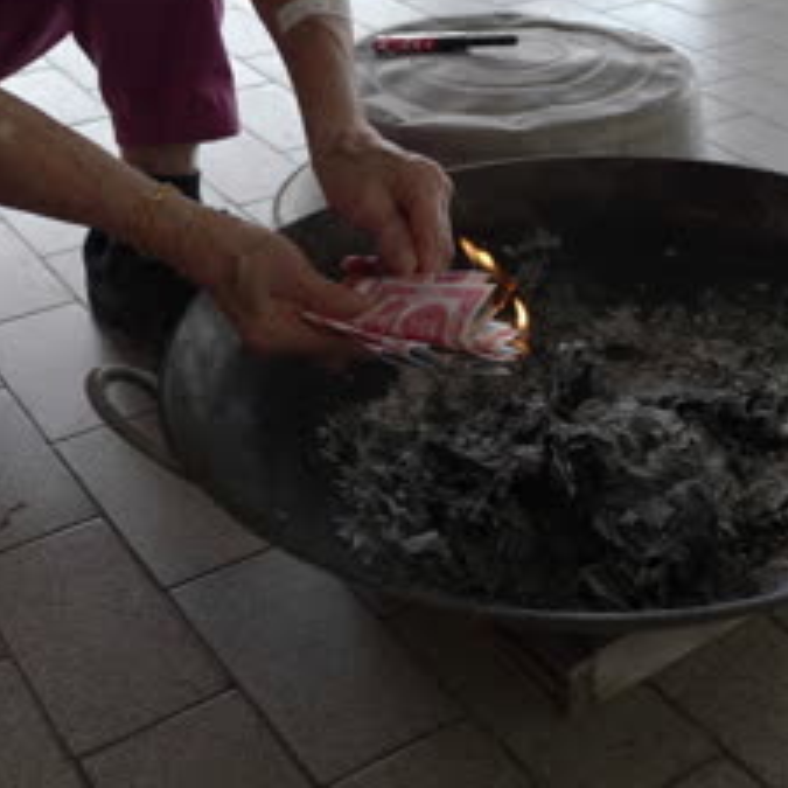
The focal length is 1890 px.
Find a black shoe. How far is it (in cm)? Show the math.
Pixel: (138, 285)
Edges: (134, 344), (159, 180)
Apparent size = √((159 − 134)² + (344 − 180)²) = 166 px
True size ≈ 14.4 cm
Depth = focal length × true size / apparent size = 1890 × 14.4 / 166 = 164.0 cm
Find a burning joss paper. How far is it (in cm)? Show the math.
Pixel: (439, 309)
Edges: (309, 316), (527, 316)
Apparent size = 527 − 309 = 218 px
True size ≈ 14.5 cm
Depth = focal length × true size / apparent size = 1890 × 14.5 / 218 = 125.7 cm
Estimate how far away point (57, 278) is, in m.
1.756
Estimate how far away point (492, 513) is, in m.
1.227
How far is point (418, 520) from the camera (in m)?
1.240
